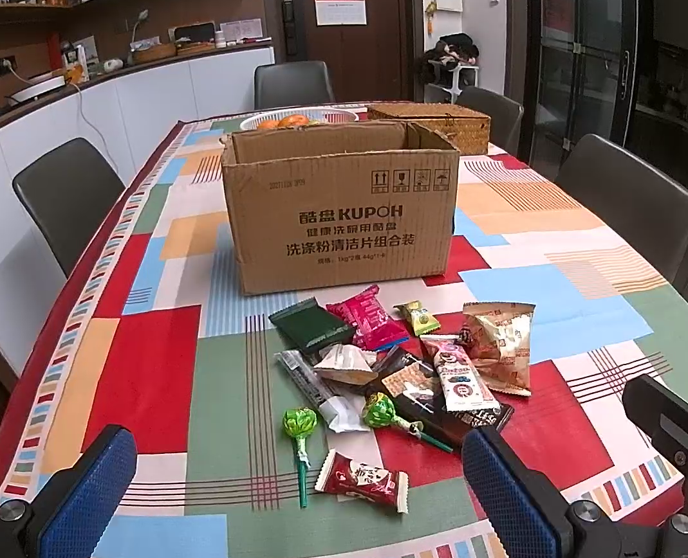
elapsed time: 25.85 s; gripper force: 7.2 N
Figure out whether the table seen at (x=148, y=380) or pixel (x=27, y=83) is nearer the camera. the table seen at (x=148, y=380)
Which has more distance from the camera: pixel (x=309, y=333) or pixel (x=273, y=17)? pixel (x=273, y=17)
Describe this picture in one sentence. An open cardboard box stands on a dining table behind a pile of wrapped snacks and two green lollipops, with dark gripper fingers at the lower edges of the view.
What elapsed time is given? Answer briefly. 25.85 s
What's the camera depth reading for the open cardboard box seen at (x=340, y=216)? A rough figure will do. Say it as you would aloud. thirty-nine centimetres
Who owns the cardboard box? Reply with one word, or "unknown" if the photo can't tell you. Unknown
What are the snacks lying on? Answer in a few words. A colorful patchwork-patterned tablecloth
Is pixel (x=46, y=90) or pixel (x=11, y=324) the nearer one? pixel (x=11, y=324)
